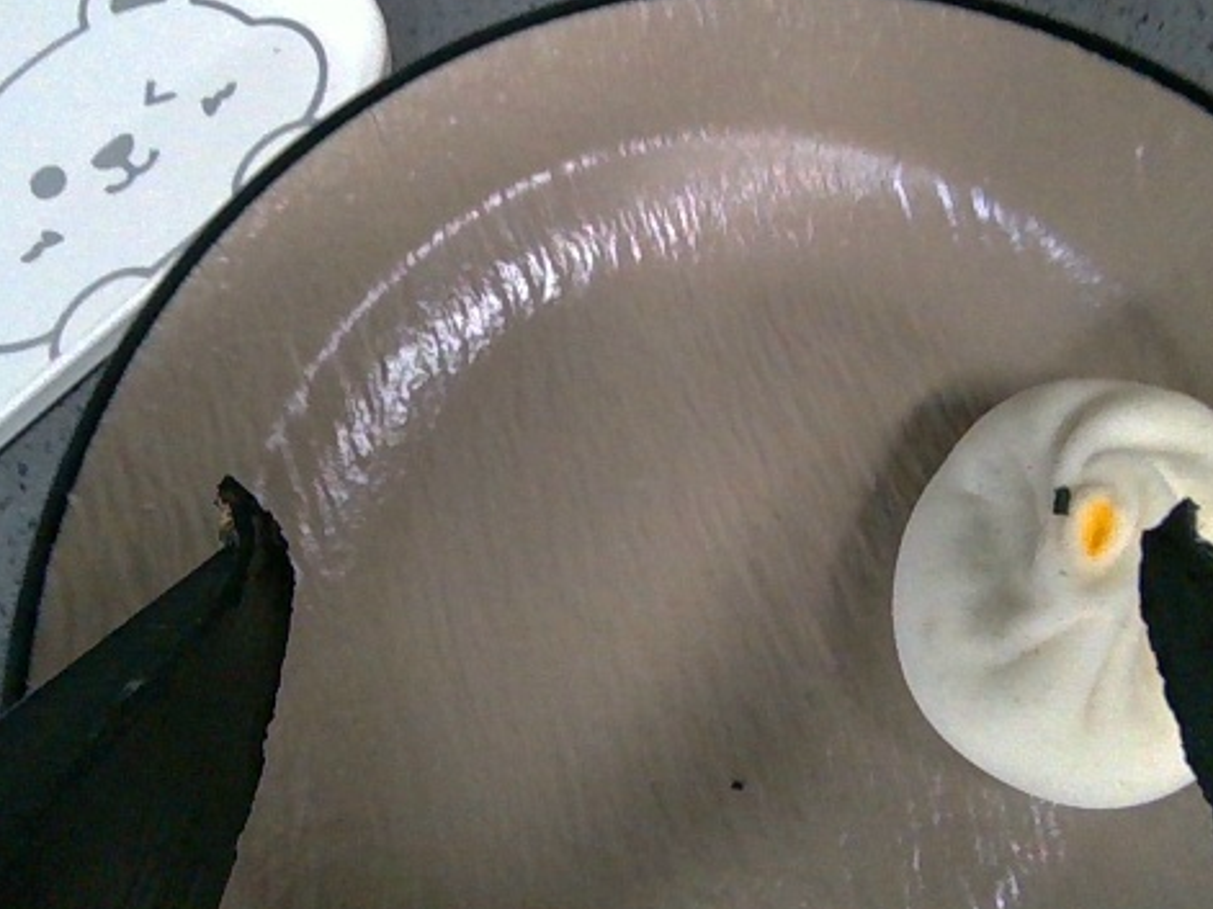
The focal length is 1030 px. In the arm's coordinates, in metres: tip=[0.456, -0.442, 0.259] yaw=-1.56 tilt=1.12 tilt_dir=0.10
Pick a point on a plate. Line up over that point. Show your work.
Plate: pixel (593, 354)
Going straight down, the gripper lands at: (737, 733)
Offset right in the picture ≈ -0.021 m
Offset up in the picture ≈ 0.065 m
Picture right, in the arm's axes = (cos(yaw), sin(yaw)) = (cos(-1.56), sin(-1.56)) = (0.011, -1.000)
Picture up, in the arm's axes = (-sin(yaw), cos(yaw)) = (1.000, 0.011)
Move = offset right × picture right + offset up × picture up = -0.021 × (0.011, -1.000) + 0.065 × (1.000, 0.011) = (0.065, 0.022) m
New position = tip + move = (0.456, -0.442) + (0.065, 0.022) = (0.521, -0.420) m
Distance to move = √(0.065² + 0.022²) = 0.069 m
Lined up before the move (within 0.02 m)? 0.069 ≥ 0.02, so no
